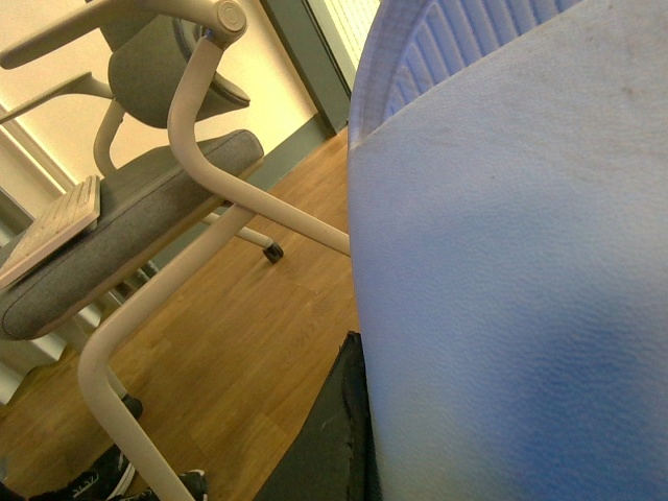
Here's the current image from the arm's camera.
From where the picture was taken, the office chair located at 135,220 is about 51.7 centimetres away.
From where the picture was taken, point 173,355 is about 104.6 centimetres away.
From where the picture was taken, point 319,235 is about 61.4 centimetres away.
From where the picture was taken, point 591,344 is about 6.2 centimetres away.
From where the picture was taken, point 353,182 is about 8.0 centimetres away.
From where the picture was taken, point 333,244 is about 62.9 centimetres away.
